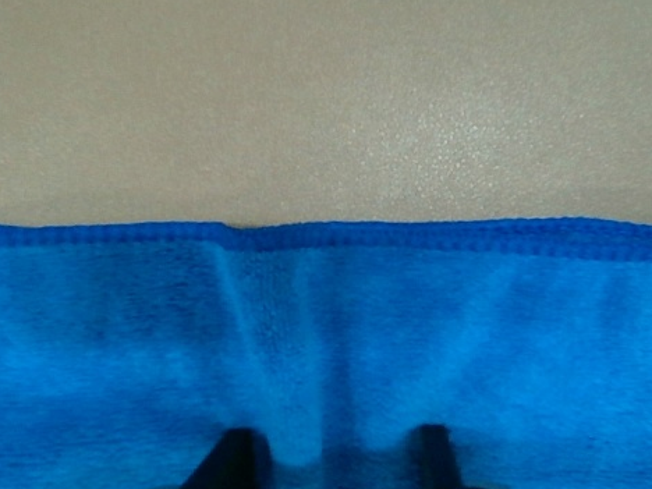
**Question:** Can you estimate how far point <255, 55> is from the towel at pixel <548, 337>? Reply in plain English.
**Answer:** Measured point to point, the towel at pixel <548, 337> and point <255, 55> are 0.108 m apart.

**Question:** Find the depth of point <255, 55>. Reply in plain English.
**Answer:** Point <255, 55> lies at roughly 0.147 m from the camera.

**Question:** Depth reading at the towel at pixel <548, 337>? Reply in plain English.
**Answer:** The towel at pixel <548, 337> lies at roughly 0.138 m from the camera.

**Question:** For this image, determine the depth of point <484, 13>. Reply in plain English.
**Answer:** Relative to the camera, point <484, 13> sits at a depth of 0.142 m.

